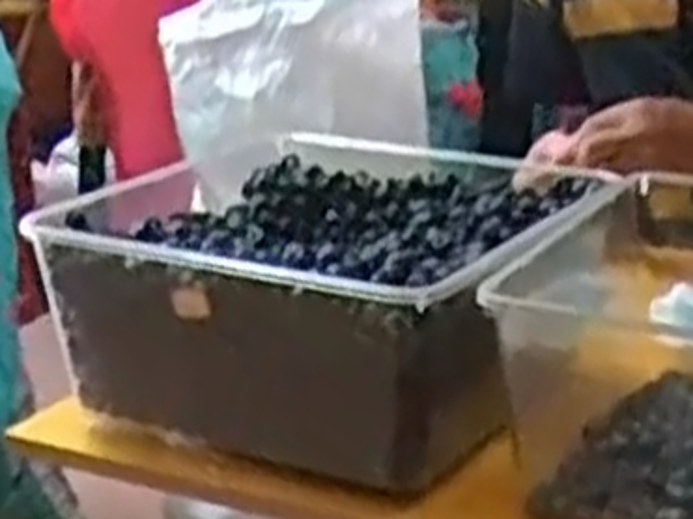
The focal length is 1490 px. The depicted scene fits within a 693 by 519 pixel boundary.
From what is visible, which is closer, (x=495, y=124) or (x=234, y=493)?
(x=234, y=493)

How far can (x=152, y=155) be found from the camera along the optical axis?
2.336 m

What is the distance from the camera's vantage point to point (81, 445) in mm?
979

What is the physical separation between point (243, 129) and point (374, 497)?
0.773 m

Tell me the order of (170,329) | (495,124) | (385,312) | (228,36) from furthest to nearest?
1. (495,124)
2. (228,36)
3. (170,329)
4. (385,312)

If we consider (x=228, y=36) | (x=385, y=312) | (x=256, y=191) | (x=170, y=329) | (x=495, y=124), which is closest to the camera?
(x=385, y=312)

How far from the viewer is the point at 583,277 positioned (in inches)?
47.57

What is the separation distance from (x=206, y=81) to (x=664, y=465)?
83.3 cm

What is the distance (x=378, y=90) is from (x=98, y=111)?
94.3 centimetres

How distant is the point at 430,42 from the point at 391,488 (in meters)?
1.293

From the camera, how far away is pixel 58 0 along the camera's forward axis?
7.474 ft

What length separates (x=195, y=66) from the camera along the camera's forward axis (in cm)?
164.1

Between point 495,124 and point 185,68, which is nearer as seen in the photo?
point 185,68

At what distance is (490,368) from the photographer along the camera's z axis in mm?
835

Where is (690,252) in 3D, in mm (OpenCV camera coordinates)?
(298, -6, 1283)

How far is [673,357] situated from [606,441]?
0.114 m

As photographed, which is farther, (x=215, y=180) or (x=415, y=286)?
(x=215, y=180)

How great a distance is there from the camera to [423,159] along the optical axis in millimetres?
1121

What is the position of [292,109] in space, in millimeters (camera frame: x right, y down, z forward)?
(-55, -152, 1513)

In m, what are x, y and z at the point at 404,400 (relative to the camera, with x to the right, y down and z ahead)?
(0.033, 0.081, 0.854)

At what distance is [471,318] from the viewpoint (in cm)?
81.1

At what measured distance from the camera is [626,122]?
1.232 meters

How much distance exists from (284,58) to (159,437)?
2.096 ft
